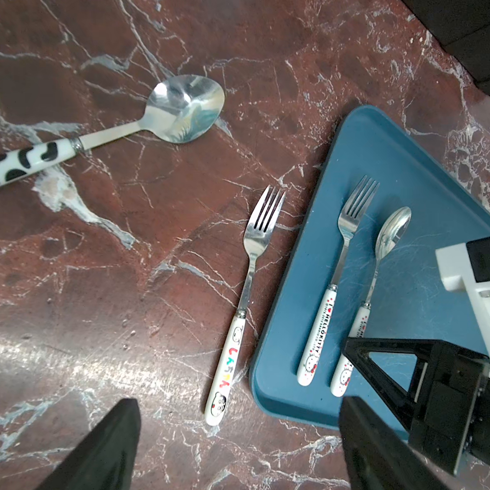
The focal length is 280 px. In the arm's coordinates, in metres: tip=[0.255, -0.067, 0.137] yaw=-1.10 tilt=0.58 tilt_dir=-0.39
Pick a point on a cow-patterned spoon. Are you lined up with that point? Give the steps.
Cow-patterned spoon: at (12, 165)
Spot straight below the gripper: (164, 308)
Offset right in the picture ≈ -0.081 m
Offset up in the picture ≈ 0.088 m
Picture right, in the arm's axes = (cos(yaw), sin(yaw)) = (cos(-1.10), sin(-1.10)) = (0.454, -0.891)
Picture up, in the arm's axes = (-sin(yaw), cos(yaw)) = (0.891, 0.454)
Move = offset right × picture right + offset up × picture up = -0.081 × (0.454, -0.891) + 0.088 × (0.891, 0.454) = (0.042, 0.112) m
Goal = tip + move = (0.255, -0.067) + (0.042, 0.112) = (0.297, 0.045) m
Distance to move = √(0.042² + 0.112²) = 0.120 m
Lined up (within 0.02 m)? 0.120 ≥ 0.02, so no
